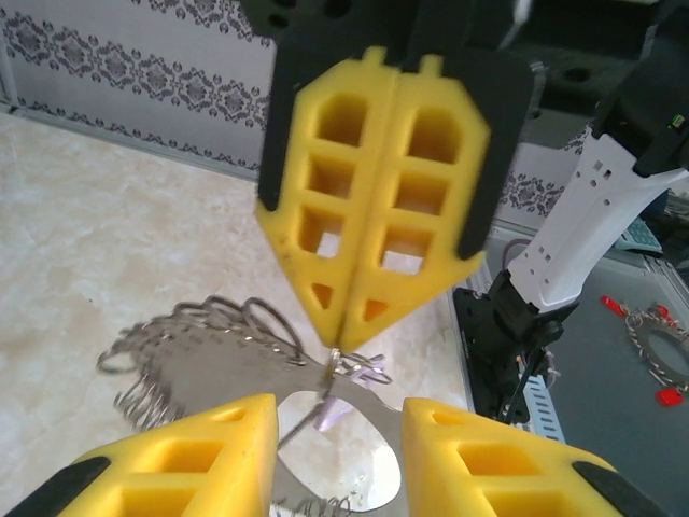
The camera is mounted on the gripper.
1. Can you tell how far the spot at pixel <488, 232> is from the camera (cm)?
8.6
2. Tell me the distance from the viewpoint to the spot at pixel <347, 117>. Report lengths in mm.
94
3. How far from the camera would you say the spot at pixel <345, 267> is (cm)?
9.4
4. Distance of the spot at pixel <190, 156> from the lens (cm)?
70.5
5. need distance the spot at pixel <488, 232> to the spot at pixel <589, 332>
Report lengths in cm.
70.7
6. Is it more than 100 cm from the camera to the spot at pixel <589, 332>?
no
